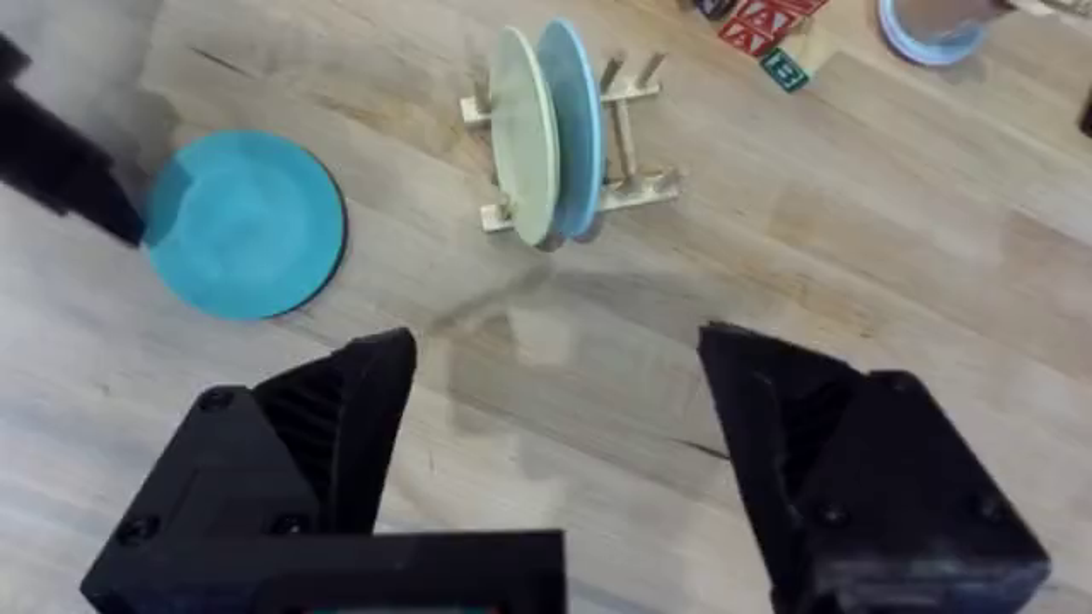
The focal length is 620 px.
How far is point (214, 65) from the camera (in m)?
0.383
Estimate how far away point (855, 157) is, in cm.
42.8
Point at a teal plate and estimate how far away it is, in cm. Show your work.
Location: (244, 237)
Opposite edges: (245, 132), (245, 318)
Apparent size = 318 − 132 = 186 px
Actual size ≈ 11.4 cm
Depth = focal length × actual size ÷ apparent size = 620 × 11.4 ÷ 186 = 38.0 cm
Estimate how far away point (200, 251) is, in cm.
37.7
